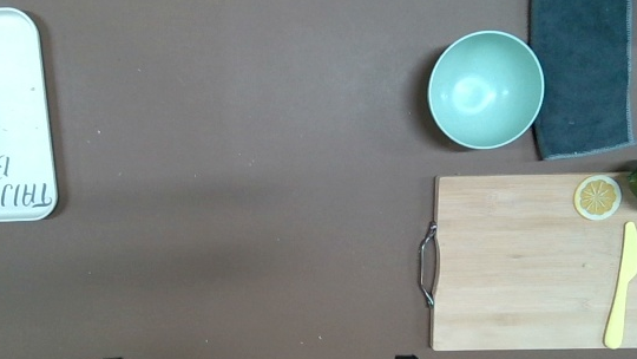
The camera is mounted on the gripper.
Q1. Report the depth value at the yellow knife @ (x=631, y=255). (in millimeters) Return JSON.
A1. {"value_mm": 591}

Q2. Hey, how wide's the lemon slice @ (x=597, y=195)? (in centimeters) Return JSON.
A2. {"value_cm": 5.8}

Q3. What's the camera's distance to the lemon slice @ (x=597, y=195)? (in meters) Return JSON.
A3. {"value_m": 0.578}

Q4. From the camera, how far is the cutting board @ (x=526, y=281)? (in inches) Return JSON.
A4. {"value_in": 23.6}

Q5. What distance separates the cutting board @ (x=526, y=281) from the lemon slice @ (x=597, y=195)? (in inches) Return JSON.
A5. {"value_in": 5.5}

